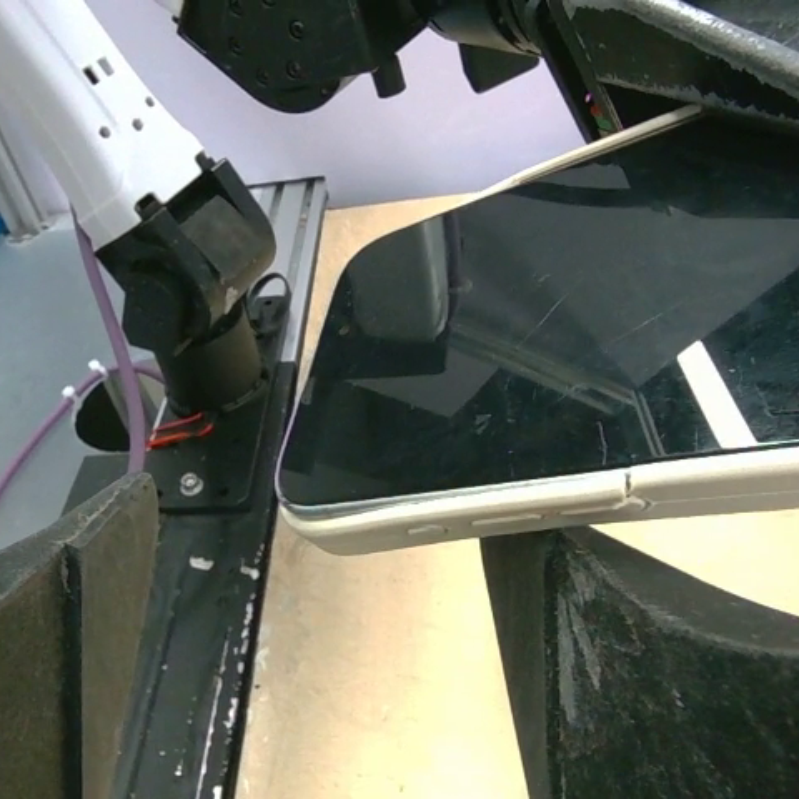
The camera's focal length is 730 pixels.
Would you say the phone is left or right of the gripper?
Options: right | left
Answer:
right
